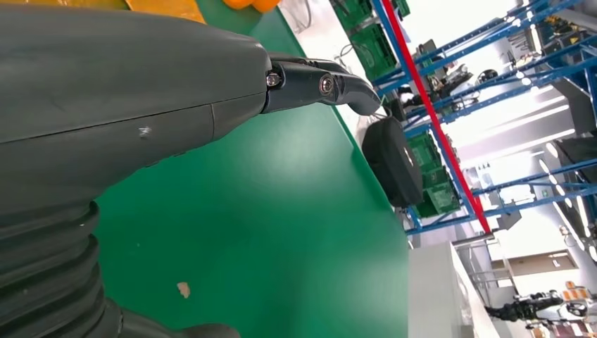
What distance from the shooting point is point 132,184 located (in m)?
0.32

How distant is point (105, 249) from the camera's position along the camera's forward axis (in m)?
0.27

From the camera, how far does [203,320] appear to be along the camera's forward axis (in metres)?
0.32
